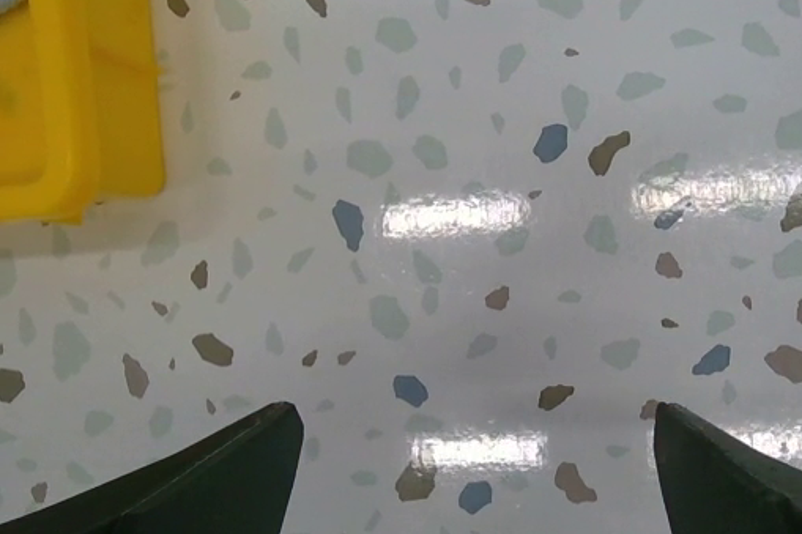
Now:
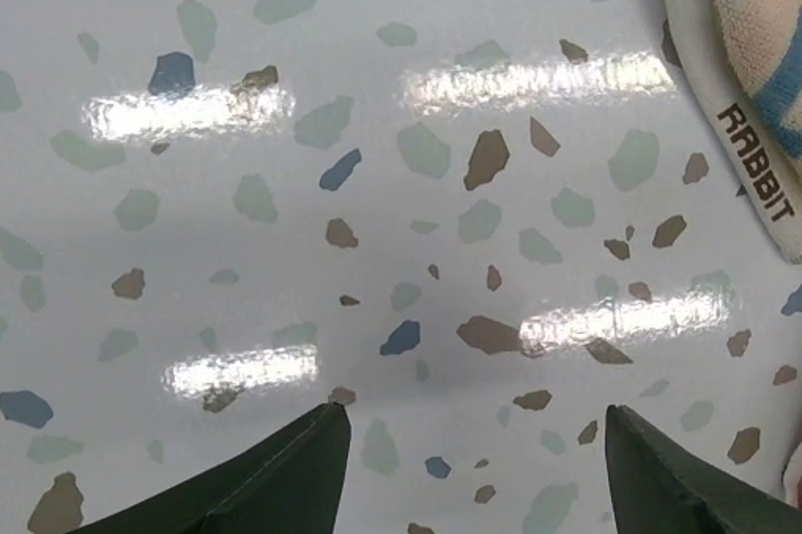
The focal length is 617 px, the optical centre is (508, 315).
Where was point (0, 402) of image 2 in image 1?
[395, 383]
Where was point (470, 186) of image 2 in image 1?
[786, 228]
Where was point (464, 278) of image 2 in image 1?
[774, 309]
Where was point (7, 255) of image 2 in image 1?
[418, 272]
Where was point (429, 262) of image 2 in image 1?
[743, 293]
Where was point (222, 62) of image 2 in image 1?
[589, 129]
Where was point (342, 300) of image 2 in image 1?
[663, 322]
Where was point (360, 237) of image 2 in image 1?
[684, 269]
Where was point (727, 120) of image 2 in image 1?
out of view
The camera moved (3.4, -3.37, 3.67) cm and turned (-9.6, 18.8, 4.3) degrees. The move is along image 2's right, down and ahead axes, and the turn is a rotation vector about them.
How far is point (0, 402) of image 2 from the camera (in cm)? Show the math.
Same point in image 1: (395, 383)
Lens distortion: small
Without the rotation = (395, 383) rotated by (9.6, -18.8, -4.3) degrees = (167, 298)
Shift in x = 167 - 0 = 167 px
Pixels from centre = 167 - 508 = -341 px
Depth = (focal length * move right - pixels from centre * move ahead) / shift = (617 * 3.4 - (-341) * 3.67) / 167 = (2097.8 - (-1251.47)) / 167 = 3349.27 / 167 = 20.1 cm
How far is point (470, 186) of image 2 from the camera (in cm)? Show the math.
Same point in image 1: (786, 228)
Lens distortion: small
Without the rotation = (786, 228) rotated by (9.6, -18.8, -4.3) degrees = (562, 118)
Shift in x = 562 - 470 = 92 px
Pixels from centre = 562 - 508 = 54 px
Depth = (focal length * move right - pixels from centre * move ahead) / shift = (617 * 3.4 - 54 * 3.67) / 92 = (2097.8 - 198.18) / 92 = 1899.62 / 92 = 20.6 cm
